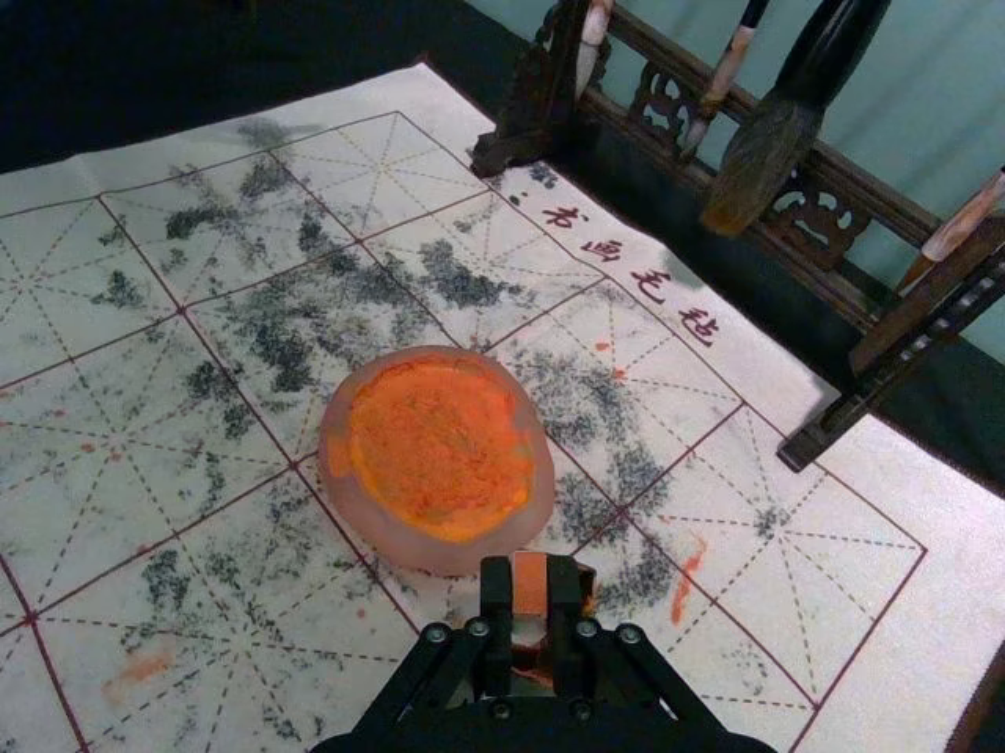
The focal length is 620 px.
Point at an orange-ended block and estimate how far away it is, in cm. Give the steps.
Position in the image: (528, 563)
Endpoints: (529, 552), (529, 615)
Apparent span = 615 - 552 = 63 px
Physical span ≈ 1.5 cm
Distance = focal length * physical span / apparent span = 620 * 1.5 / 63 = 14.8 cm
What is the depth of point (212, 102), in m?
0.394
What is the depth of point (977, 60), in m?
0.314
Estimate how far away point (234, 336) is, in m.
0.286
